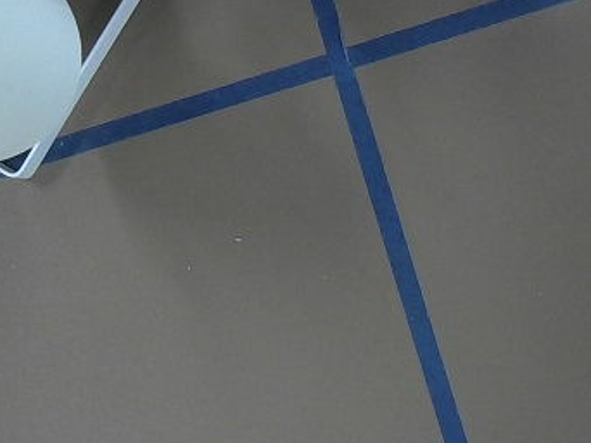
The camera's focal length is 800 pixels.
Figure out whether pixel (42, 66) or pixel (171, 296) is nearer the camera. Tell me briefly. Pixel (42, 66).
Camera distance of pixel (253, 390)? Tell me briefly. 37 cm.
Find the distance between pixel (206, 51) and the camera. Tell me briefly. Pixel (206, 51) sits about 37 cm away.
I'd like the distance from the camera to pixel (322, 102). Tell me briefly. I'd estimate 36 cm.
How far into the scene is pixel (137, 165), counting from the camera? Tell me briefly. It's about 37 cm away.
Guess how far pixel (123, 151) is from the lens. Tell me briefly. Somewhere near 37 cm.
